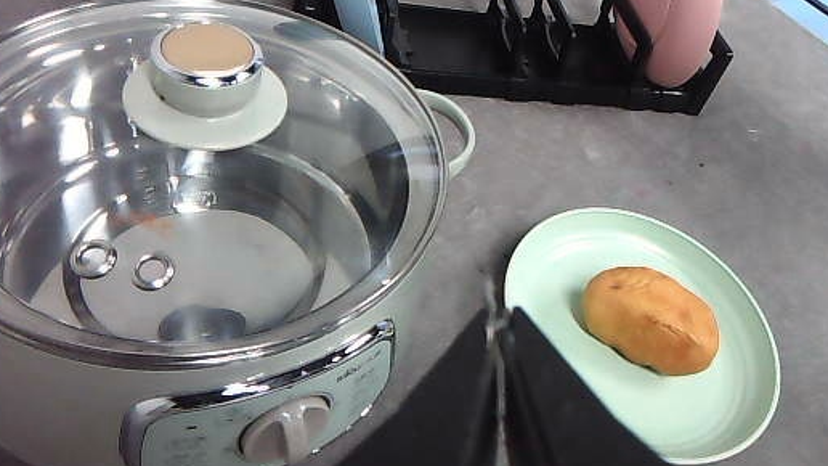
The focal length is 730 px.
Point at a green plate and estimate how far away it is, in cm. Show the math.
Position in the image: (702, 418)
Endpoints: (551, 218), (760, 433)
Span in pixels = sqrt((760 - 551)^2 + (433 - 218)^2) = 300 px
Real span: about 20.5 cm
Distance = focal length * real span / span in pixels = 730 * 20.5 / 300 = 49.9 cm
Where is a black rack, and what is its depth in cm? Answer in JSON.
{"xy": [498, 53], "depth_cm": 73.3}
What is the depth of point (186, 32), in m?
0.332
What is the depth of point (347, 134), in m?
0.462
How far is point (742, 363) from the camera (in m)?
0.541
